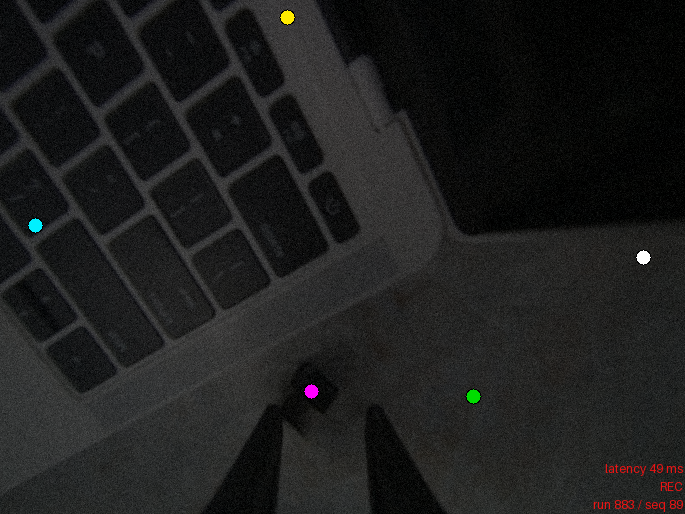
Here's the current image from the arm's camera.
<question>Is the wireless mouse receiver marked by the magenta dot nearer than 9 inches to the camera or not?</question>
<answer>Yep</answer>
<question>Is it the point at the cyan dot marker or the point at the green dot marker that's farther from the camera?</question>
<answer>The point at the green dot marker</answer>
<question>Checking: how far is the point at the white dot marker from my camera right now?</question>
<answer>4 inches</answer>
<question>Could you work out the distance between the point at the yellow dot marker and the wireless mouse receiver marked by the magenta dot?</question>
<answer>4 inches</answer>
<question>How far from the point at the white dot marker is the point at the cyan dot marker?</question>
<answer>7 inches</answer>
